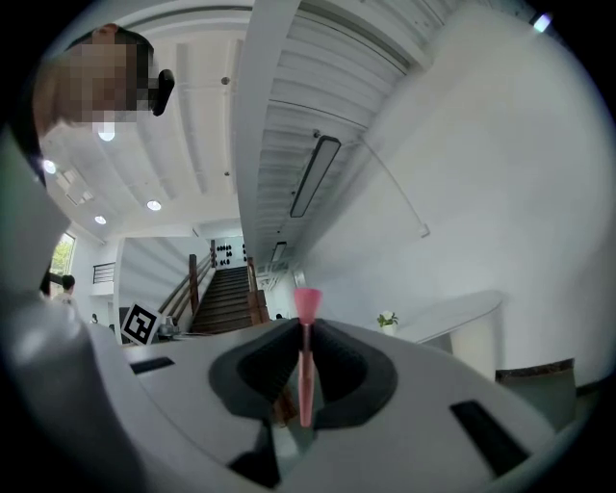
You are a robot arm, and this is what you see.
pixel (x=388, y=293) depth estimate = 1.4 m
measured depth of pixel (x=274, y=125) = 1.2 m
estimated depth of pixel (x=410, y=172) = 1.1 m
